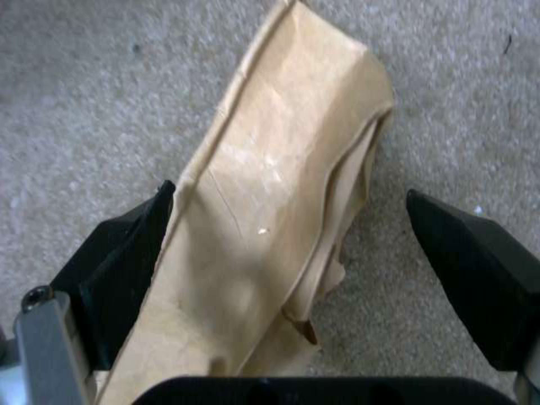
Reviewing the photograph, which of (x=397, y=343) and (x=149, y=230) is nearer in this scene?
(x=149, y=230)

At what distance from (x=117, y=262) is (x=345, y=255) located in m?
0.117

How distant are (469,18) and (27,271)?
0.978 feet

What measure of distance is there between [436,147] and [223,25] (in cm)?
13.9

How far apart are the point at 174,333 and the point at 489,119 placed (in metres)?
0.186

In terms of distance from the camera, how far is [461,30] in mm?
151

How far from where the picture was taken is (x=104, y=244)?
84 millimetres

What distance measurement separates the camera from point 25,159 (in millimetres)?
186

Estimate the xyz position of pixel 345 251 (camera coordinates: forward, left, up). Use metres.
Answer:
(0.157, -0.043, -0.021)

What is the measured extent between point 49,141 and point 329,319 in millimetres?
204

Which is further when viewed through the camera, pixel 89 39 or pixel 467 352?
pixel 89 39

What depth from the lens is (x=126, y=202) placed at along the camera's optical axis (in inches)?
6.92

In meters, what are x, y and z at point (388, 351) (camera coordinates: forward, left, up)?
(0.153, -0.067, -0.063)

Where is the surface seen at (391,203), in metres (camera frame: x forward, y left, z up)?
(0.155, -0.069, -0.001)

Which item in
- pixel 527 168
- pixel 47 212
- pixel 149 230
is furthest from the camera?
pixel 47 212

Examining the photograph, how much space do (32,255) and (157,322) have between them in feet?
0.388

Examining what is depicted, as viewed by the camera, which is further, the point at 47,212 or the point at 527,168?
the point at 47,212

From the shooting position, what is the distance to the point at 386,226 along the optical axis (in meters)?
0.155

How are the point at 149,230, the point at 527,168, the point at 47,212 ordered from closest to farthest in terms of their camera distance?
1. the point at 149,230
2. the point at 527,168
3. the point at 47,212

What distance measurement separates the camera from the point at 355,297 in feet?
0.512

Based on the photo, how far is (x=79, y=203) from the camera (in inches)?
7.09

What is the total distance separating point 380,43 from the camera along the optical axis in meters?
0.157

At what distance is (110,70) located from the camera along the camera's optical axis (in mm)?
182
